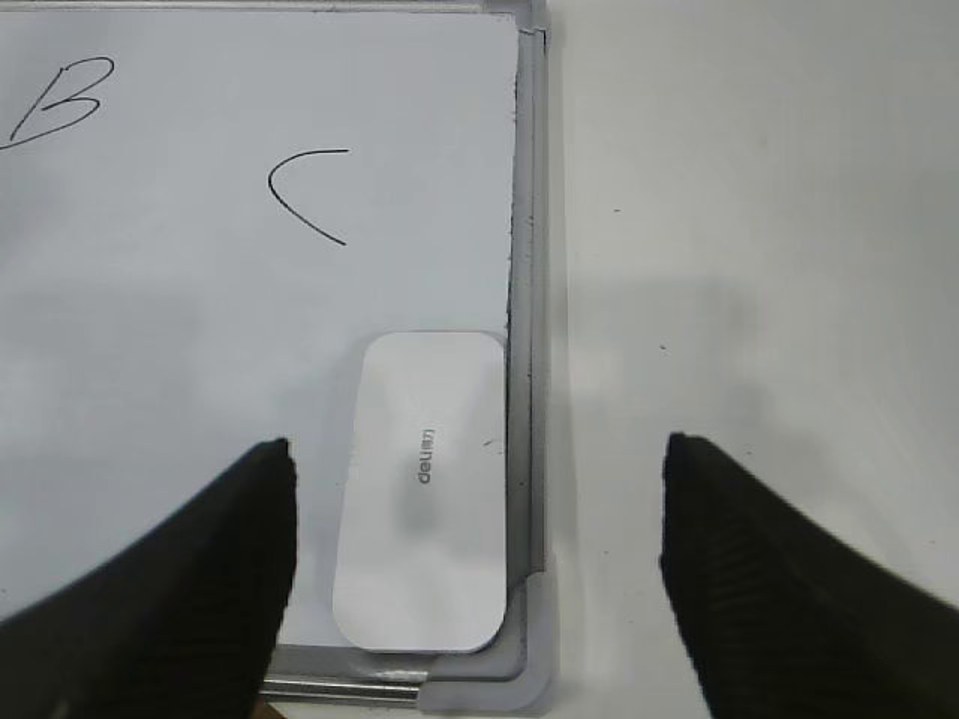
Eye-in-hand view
- The gripper must shift which way to line up with the white eraser near (x=423, y=489), left or right?
= left
- If I'm looking through this camera, how far away is the white eraser near (x=423, y=489)? Give it in centimetres. Roughly is fine. Just the number.
= 27
- Find the gripper-frame vertical offset from the pointing axis to the white eraser near (x=423, y=489). Give it in centimetres. Roughly is fine. Just the number. Use signs: + is down.
= 9
